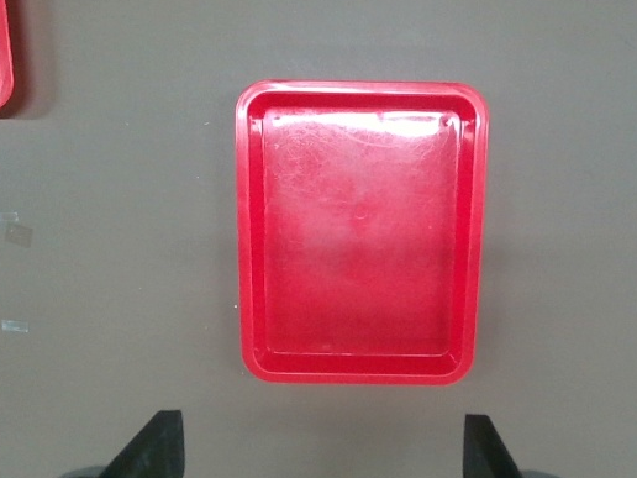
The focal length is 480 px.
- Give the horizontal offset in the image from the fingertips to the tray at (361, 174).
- Right: 1.6 cm
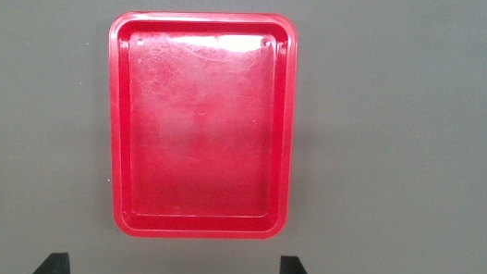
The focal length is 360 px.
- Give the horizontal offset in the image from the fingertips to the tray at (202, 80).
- Right: 1.6 cm
